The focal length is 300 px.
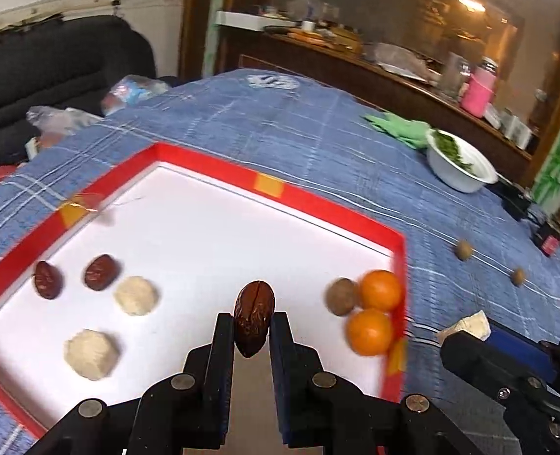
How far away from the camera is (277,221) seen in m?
0.272

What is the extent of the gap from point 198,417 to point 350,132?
50.6 cm

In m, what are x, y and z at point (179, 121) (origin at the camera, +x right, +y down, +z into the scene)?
(-0.131, -0.143, 0.371)

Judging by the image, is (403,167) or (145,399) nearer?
(145,399)

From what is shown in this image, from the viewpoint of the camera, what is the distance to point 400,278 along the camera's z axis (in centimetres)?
23.0

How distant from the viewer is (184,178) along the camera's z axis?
28.7 cm

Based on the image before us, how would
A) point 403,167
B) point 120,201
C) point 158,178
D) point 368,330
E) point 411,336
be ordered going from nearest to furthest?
point 368,330 → point 411,336 → point 120,201 → point 158,178 → point 403,167

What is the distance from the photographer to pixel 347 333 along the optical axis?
0.189 metres

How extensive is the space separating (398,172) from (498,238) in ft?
0.611

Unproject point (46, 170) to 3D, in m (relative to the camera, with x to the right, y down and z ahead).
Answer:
(-0.239, -0.065, 0.242)

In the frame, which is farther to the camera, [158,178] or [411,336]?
[158,178]

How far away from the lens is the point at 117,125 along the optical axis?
340 millimetres

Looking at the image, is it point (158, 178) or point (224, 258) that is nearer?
point (224, 258)

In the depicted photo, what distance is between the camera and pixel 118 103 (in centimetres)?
80.2

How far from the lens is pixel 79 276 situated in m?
0.175

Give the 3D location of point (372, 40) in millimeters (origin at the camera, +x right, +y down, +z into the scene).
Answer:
(327, -629, 847)

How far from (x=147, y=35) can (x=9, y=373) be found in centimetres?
155.0

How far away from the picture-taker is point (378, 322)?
18.0 cm

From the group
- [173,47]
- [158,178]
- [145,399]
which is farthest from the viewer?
[173,47]

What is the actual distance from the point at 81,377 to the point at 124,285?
64 millimetres

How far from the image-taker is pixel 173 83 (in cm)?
117.2

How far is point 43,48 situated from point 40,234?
1.041 meters

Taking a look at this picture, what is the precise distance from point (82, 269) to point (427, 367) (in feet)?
0.876
